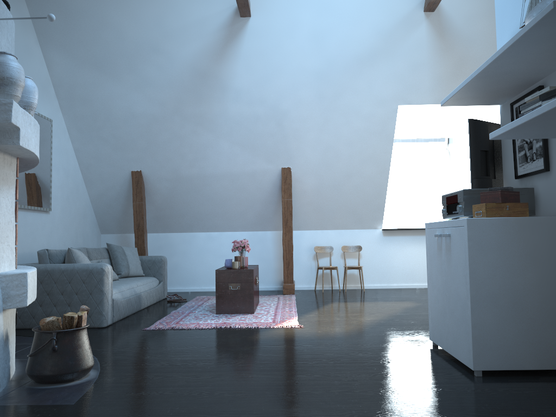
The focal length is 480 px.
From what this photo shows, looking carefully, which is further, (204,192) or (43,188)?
(204,192)

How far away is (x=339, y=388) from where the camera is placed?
262 centimetres

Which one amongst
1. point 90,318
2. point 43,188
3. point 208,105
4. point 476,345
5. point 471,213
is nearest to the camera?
point 476,345

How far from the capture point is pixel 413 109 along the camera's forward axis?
6695mm

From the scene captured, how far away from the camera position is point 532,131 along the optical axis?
2640 millimetres

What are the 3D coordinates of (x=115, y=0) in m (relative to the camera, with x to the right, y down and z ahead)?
(-1.91, -2.45, 5.69)

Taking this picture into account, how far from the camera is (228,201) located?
745cm

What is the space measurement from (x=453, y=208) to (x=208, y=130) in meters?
4.11

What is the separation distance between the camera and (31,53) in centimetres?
581

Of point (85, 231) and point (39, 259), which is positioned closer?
point (39, 259)

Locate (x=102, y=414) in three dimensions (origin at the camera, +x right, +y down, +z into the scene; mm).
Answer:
(-839, 981, 2299)

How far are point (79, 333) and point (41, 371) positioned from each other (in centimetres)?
28

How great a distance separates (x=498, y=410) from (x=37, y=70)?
19.9 ft

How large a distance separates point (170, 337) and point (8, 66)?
2.43 meters

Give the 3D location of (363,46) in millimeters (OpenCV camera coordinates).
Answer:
(1066, -2014, 6004)

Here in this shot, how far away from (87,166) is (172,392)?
526cm

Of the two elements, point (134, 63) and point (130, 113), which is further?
point (130, 113)

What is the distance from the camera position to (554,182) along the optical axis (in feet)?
9.90

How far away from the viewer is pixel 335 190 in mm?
7322

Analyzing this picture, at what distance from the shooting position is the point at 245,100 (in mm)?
6438

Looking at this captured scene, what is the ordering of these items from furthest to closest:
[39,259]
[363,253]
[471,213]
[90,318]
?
[363,253], [39,259], [90,318], [471,213]

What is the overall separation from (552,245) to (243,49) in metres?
4.40

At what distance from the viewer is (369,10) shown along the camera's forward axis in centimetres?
574
